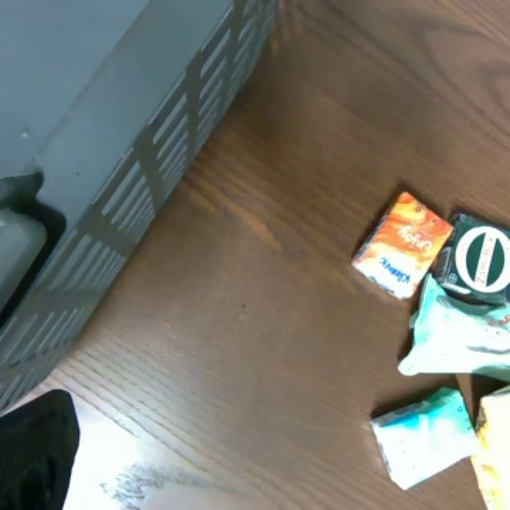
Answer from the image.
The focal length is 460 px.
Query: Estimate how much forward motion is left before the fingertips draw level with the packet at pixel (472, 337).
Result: About 9.0 inches, forward only.
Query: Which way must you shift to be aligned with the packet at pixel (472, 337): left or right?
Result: I'd say right.
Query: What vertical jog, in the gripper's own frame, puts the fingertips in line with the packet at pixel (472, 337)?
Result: Move the gripper 5.8 inches down.
